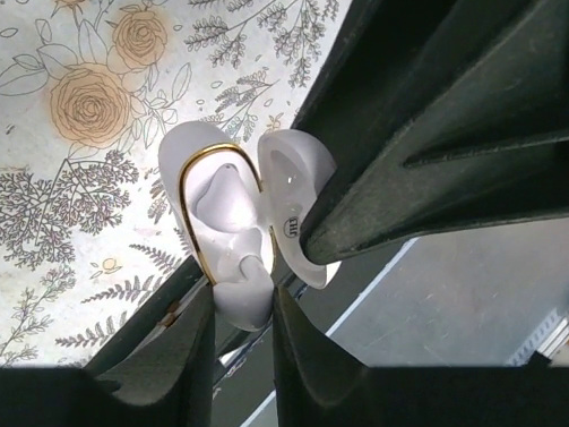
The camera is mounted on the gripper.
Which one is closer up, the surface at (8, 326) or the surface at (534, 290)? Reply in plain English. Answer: The surface at (8, 326) sits closer.
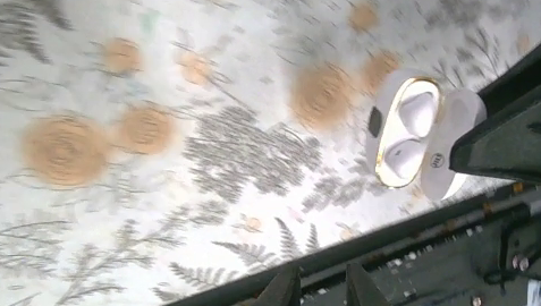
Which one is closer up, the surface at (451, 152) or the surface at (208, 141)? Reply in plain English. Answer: The surface at (451, 152) sits closer.
